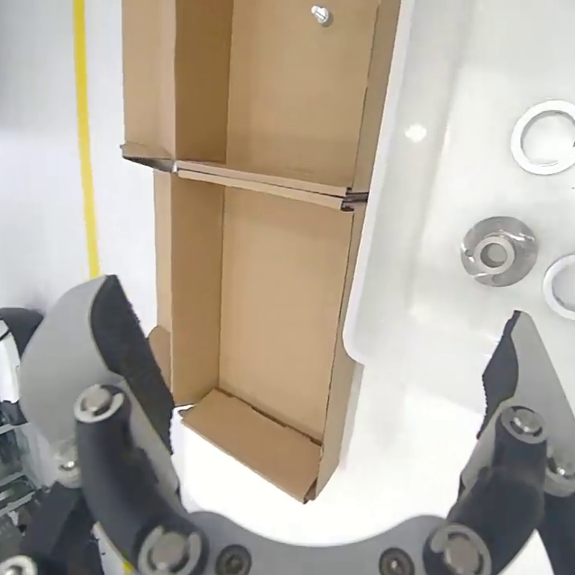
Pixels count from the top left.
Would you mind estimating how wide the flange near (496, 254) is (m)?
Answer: approximately 0.054 m
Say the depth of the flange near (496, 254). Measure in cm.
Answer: approximately 29.2 cm
